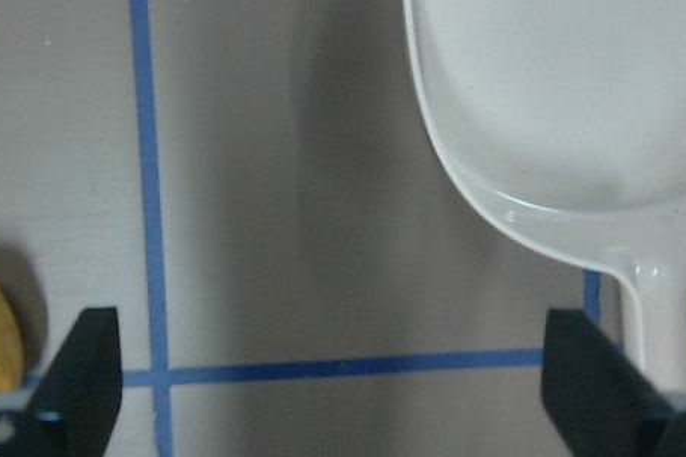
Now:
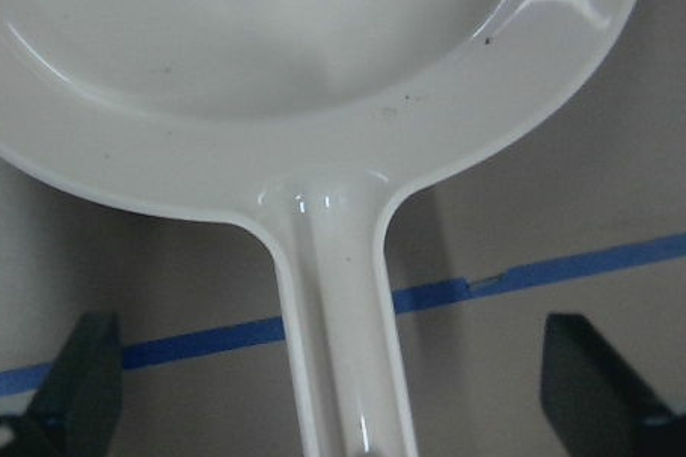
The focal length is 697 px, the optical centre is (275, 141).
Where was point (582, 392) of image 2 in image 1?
on the gripper
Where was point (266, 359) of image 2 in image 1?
hidden
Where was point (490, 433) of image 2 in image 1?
out of view
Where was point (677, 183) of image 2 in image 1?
out of view
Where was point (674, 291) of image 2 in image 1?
out of view
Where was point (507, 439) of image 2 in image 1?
out of view
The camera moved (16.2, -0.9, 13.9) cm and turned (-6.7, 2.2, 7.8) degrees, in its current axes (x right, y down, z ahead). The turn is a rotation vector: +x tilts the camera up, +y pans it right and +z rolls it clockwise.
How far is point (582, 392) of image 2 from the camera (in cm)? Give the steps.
Match in image 1: it moves with the camera, so can't triangulate
Depth ≈ 12.0 cm
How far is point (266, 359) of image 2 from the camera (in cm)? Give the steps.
Match in image 1: hidden, so can't triangulate
Depth ≈ 26.2 cm
